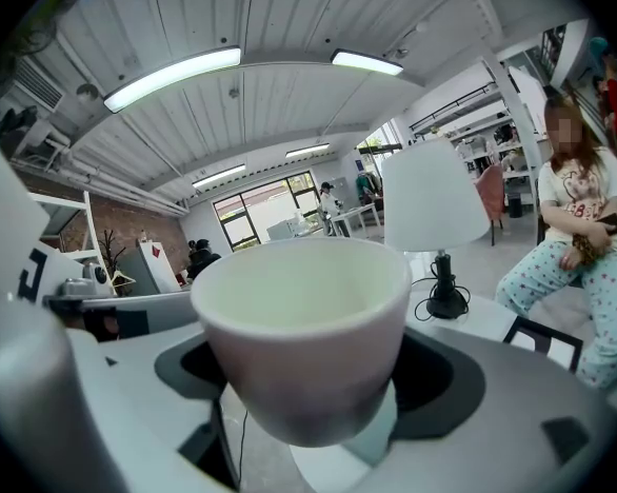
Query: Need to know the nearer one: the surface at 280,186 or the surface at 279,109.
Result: That would be the surface at 279,109.
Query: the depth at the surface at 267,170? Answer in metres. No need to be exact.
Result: I'd estimate 4.4 m.
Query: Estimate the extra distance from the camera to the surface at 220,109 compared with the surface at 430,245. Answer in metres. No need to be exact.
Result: by 1.4 m
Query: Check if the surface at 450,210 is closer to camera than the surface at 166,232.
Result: yes
